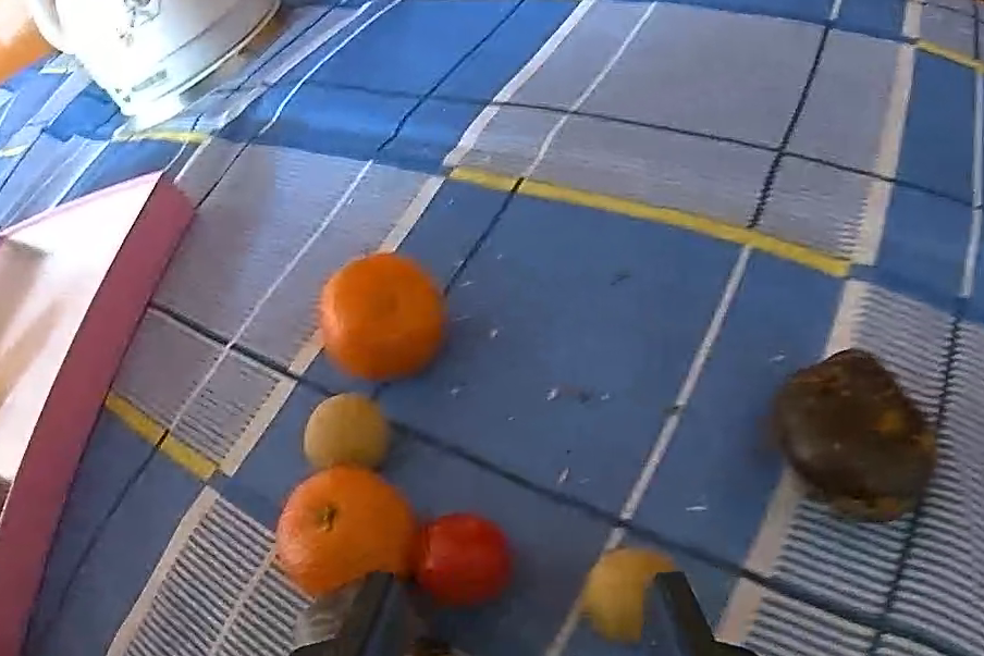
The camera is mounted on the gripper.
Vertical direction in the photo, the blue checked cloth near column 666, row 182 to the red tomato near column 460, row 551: down.
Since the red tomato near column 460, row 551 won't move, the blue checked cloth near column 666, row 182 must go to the left in the image to meet it.
